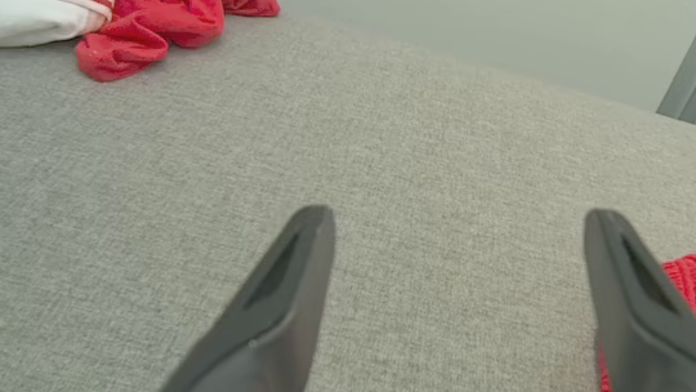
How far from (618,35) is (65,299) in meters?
0.663

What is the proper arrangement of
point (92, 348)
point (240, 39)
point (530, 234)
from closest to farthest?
point (92, 348), point (530, 234), point (240, 39)

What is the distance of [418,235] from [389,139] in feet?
0.234

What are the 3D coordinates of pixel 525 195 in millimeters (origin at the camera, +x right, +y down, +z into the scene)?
(88, -1, 304)

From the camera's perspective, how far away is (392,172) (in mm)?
298

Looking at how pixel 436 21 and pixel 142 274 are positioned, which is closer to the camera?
pixel 142 274

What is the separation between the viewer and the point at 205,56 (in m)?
0.363

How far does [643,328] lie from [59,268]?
0.665 ft

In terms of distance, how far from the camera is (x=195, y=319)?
8.59 inches

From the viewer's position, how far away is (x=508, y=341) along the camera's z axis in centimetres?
22.9

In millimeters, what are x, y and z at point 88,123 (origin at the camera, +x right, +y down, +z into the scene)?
(-114, -33, 294)

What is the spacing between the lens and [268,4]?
43.3cm

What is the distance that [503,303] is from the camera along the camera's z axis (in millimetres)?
243

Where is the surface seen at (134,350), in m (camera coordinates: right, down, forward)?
(-0.066, 0.049, 0.207)

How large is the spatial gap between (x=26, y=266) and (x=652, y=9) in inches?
26.59

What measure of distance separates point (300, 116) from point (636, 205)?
18.1cm

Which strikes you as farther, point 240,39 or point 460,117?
point 240,39

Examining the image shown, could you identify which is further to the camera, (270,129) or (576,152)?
(576,152)

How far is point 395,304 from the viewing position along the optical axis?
0.768 feet

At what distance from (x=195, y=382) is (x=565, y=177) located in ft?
0.930

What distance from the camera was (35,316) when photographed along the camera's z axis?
8.32 inches

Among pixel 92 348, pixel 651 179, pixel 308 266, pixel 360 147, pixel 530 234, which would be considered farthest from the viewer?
pixel 651 179

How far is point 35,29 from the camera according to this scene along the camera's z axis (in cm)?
32.6
